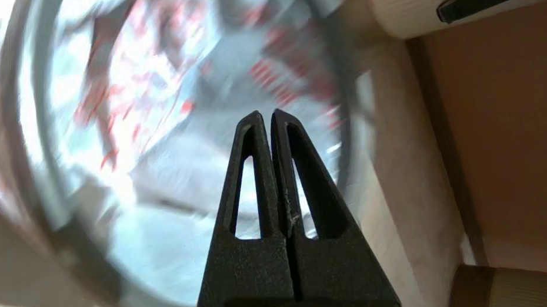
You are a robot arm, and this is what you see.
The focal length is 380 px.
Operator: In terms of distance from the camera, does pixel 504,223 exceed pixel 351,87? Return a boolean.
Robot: true
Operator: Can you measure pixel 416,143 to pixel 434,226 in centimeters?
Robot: around 24.5cm
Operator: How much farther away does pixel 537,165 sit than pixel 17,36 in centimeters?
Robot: around 92.1cm
